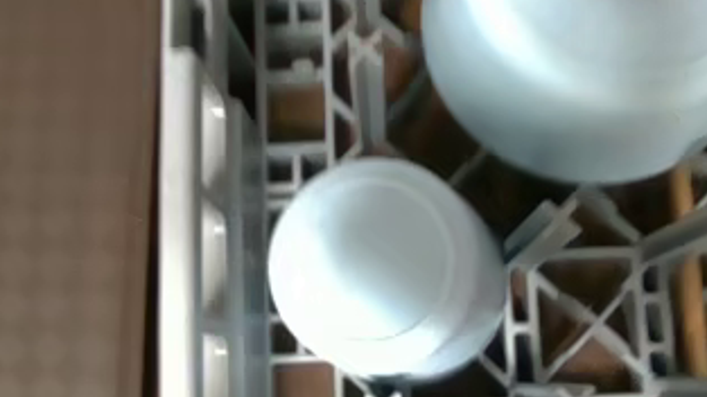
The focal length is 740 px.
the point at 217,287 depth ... 0.232 m
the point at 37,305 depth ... 0.299 m
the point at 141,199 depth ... 0.306 m
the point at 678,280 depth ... 0.274 m
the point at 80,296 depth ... 0.299 m
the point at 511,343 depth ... 0.271 m
